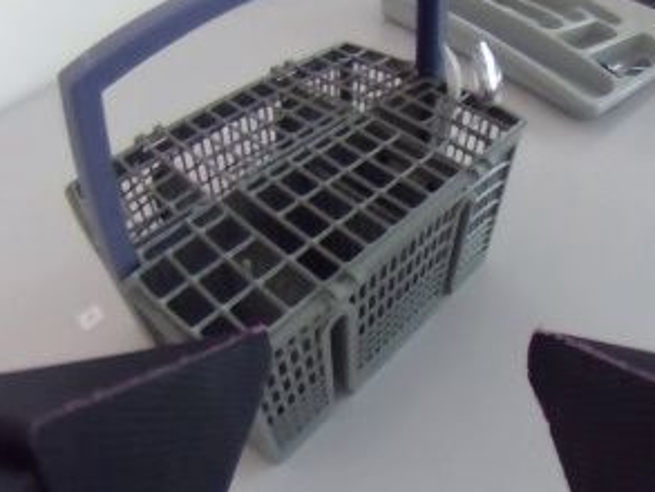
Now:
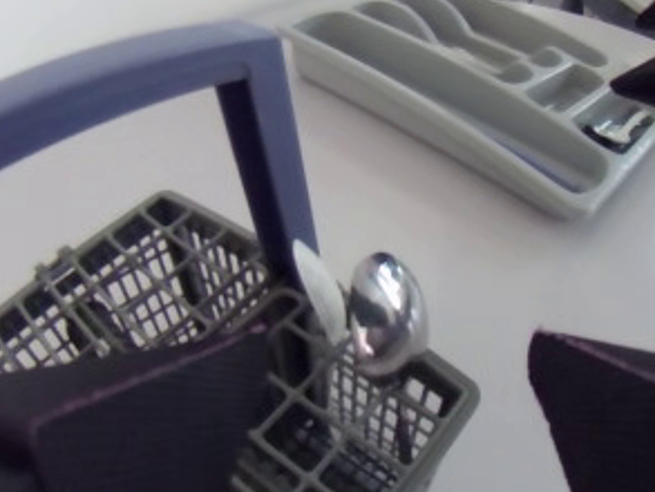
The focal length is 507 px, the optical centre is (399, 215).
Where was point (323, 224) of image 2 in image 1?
hidden
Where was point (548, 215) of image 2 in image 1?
[570, 114]
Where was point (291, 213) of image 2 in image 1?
[442, 28]
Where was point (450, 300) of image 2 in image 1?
hidden
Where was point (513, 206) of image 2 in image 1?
[544, 106]
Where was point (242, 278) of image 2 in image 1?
[402, 73]
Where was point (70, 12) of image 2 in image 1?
out of view
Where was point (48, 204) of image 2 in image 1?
[194, 86]
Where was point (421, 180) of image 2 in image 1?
hidden
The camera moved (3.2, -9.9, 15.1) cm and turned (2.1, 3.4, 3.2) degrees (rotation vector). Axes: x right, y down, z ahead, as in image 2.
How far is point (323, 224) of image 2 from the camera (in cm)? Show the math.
Match in image 1: hidden, so can't triangulate
Depth ≈ 35.8 cm
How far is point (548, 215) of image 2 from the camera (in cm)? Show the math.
Match in image 1: (570, 114)
Lens distortion: too large to triangulate
Depth ≈ 38.3 cm
